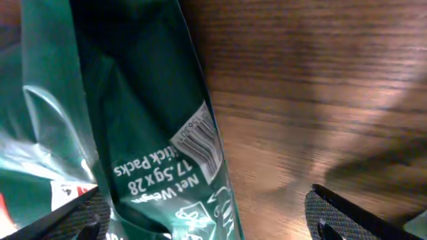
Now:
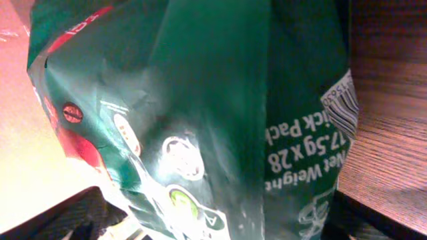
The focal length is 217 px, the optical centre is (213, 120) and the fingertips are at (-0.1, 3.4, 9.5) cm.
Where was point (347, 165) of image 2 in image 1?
[236, 176]
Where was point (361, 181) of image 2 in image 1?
[248, 187]
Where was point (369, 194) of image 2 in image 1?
[255, 197]
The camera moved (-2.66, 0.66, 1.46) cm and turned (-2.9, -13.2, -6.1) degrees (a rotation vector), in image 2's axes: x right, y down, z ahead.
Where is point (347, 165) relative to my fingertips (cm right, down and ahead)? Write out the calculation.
Match in image 1: (236, 176)
Lens distortion: small
With the camera's turn undone = (236, 176) rotated by (2.9, 13.2, 6.1) degrees = (282, 172)
Shift in x = 282 - 347 = -65 px
Pixels from centre = 282 - 213 = 69 px
Depth = (focal length * move right - pixels from centre * move ahead) / shift = (217 * (-2.66) - 69 * 1.46) / (-65) = (-577.22 - 100.74) / (-65) = -677.96 / (-65) = 10.4 cm
Right of the camera = (x - centre x) * depth / focal length = (347 - 213) * 10.4 / 217 = 6.4 cm
Down from the camera = (y - centre y) * depth / focal length = (165 - 120) * 10.4 / 217 = 2.2 cm
From the fingertips = (right, down, depth) - fingertips = (6.4, 2.2, 10.4) - (-0.1, 3.4, 9.5) = (6.5, -1.2, 0.9) cm
Between the fingers? no
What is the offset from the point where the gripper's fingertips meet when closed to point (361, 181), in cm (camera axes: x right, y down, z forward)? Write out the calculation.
Match in image 1: (248, 187)
Lens distortion: small
With the camera's turn undone = (248, 187) rotated by (2.9, 13.2, 6.1) degrees = (294, 185)
Shift in x = 294 - 361 = -67 px
Pixels from centre = 294 - 213 = 81 px
Depth = (focal length * move right - pixels from centre * move ahead) / shift = (217 * (-2.66) - 81 * 1.46) / (-67) = (-577.22 - 118.26) / (-67) = -695.48 / (-67) = 10.4 cm
Right of the camera = (x - centre x) * depth / focal length = (361 - 213) * 10.4 / 217 = 7.1 cm
Down from the camera = (y - centre y) * depth / focal length = (181 - 120) * 10.4 / 217 = 2.9 cm
From the fingertips = (right, down, depth) - fingertips = (7.1, 2.9, 10.4) - (-0.1, 3.4, 9.5) = (7.2, -0.5, 0.9) cm
Between the fingers? no
